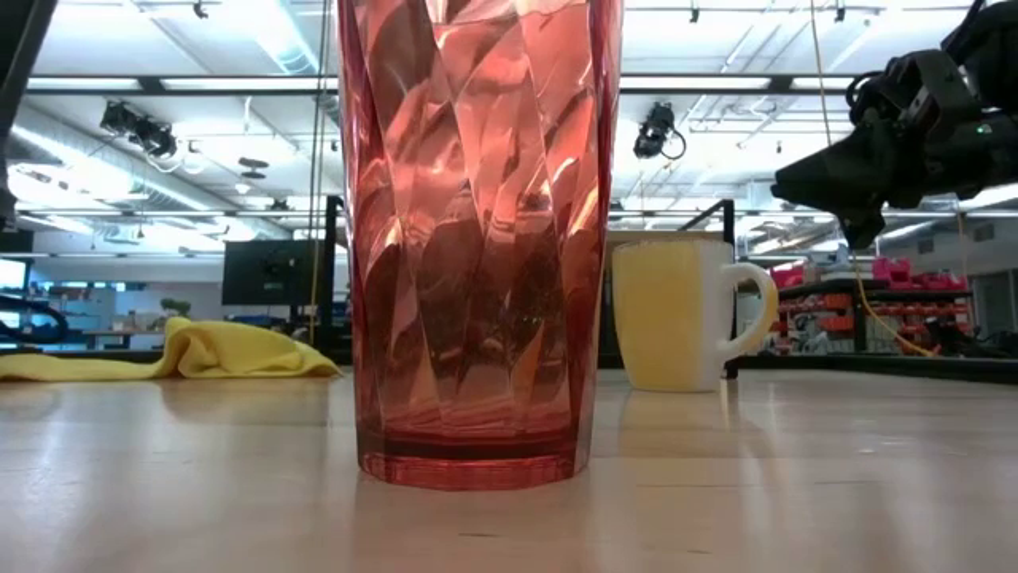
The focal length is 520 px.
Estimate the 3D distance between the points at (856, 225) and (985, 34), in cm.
16.2
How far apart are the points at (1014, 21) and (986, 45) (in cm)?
1.9
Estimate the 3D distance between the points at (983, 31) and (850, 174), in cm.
15.1
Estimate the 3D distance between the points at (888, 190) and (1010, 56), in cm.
11.8
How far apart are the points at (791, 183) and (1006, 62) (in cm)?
16.7
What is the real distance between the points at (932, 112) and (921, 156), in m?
0.050
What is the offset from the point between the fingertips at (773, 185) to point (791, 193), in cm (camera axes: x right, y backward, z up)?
1.6, -0.3, -0.6
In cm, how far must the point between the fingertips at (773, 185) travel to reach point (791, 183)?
1.7
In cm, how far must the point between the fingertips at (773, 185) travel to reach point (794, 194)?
2.0
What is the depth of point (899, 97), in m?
0.409
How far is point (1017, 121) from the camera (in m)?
0.373
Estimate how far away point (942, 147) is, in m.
0.346
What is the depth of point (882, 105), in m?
0.426
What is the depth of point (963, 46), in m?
0.414
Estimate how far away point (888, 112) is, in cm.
42.3
